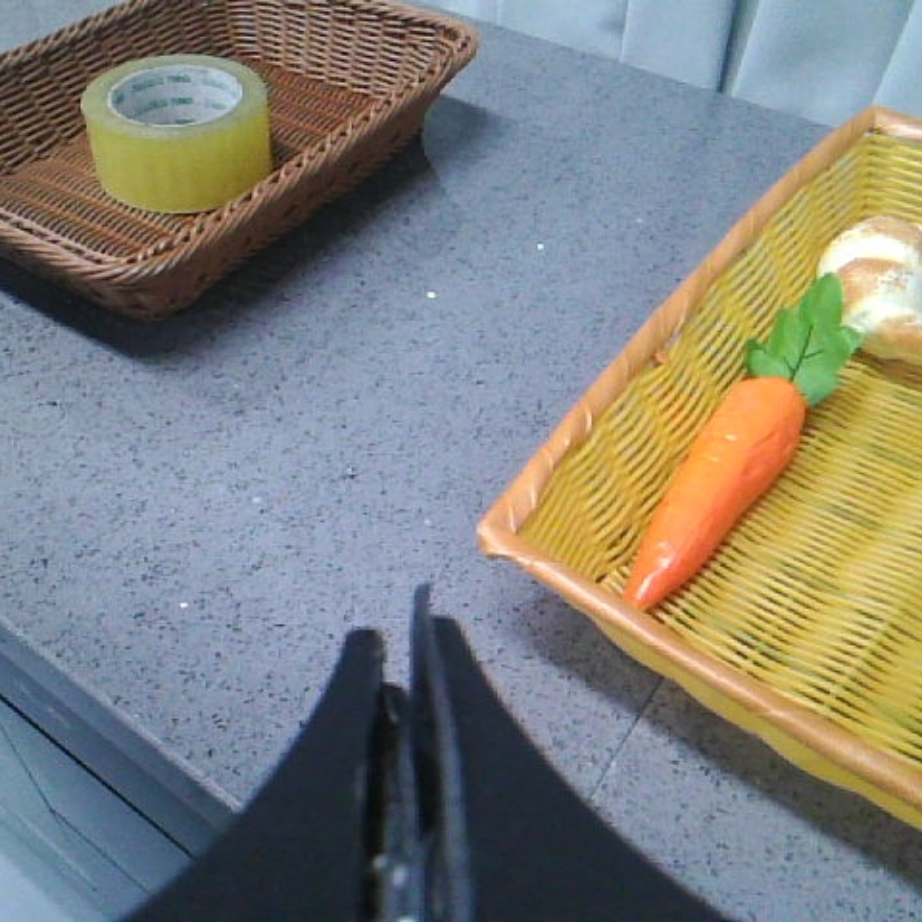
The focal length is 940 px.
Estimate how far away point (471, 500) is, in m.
0.438
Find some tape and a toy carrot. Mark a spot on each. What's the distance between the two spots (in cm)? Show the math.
Tape: pixel (198, 100), depth ≈ 60.7 cm
Toy carrot: pixel (746, 442), depth ≈ 40.9 cm
Gap in the image plane ≈ 35.1 cm
Depth gap = 60.7 − 40.9 = 19.8 cm
Straight-line distance = √(gap in the image plane² + depth gap²) = √(35.1² + 19.8²) = 40.3 cm
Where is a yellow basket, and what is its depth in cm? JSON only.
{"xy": [830, 625], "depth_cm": 38.3}
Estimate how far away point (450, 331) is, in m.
0.525
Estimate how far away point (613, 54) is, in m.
0.759
